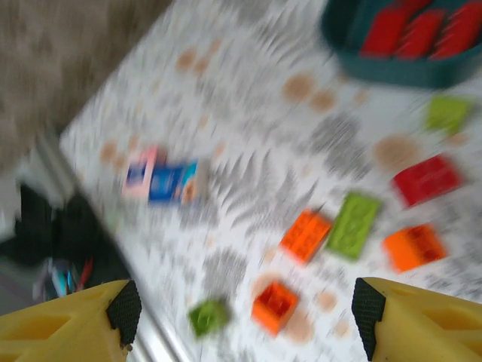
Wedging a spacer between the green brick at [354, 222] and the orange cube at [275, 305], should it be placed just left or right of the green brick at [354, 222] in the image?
left
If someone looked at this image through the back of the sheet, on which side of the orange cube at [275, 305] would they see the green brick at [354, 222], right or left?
left
